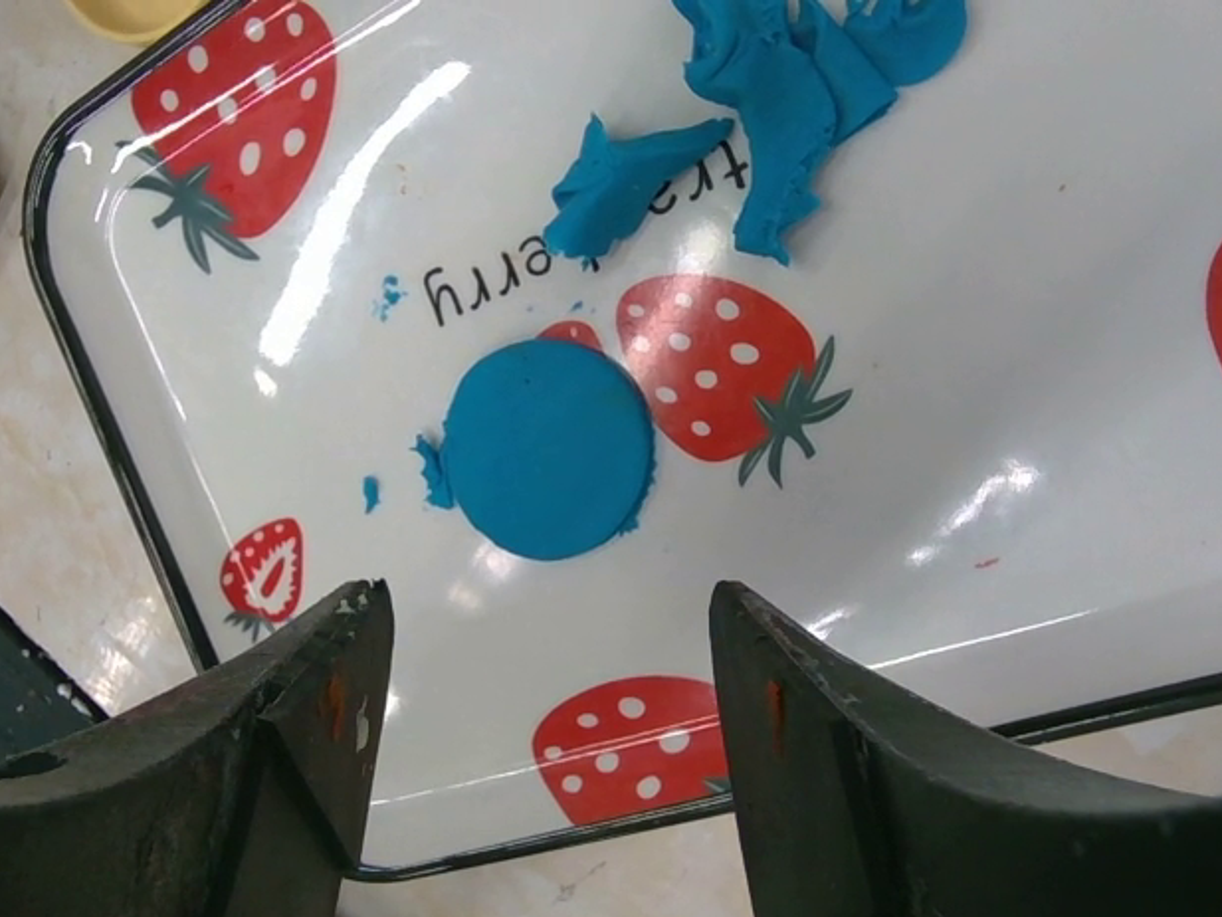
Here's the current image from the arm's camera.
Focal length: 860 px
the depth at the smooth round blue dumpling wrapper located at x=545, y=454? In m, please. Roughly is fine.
about 0.25 metres
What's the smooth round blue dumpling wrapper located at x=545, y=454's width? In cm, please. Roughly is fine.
about 6 centimetres
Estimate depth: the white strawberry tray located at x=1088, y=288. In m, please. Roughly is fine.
about 0.20 metres
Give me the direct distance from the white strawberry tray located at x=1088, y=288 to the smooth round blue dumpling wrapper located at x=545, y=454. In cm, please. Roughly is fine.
about 14 centimetres
